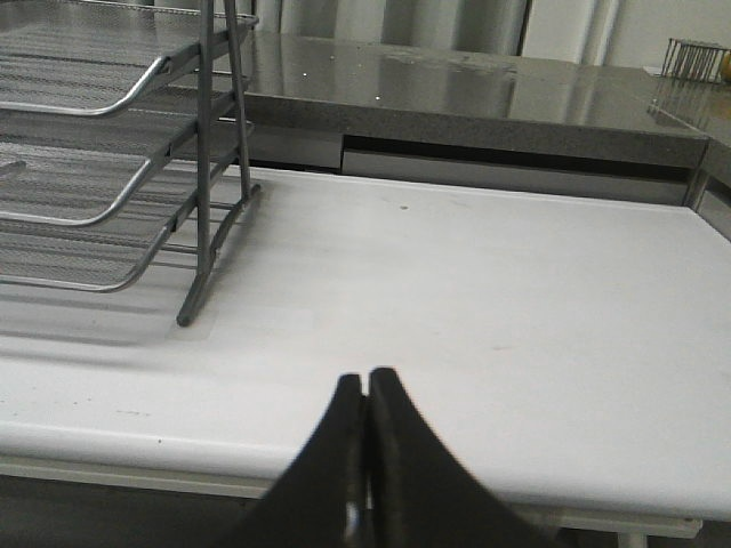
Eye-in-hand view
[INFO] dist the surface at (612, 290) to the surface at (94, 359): 0.454 m
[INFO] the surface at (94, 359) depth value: 0.395 m
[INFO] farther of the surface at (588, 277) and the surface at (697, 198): the surface at (697, 198)
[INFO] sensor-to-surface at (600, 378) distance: 0.421 m
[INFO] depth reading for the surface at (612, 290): 0.543 m
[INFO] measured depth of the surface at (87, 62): 0.484 m
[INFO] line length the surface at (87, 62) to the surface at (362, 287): 0.305 m
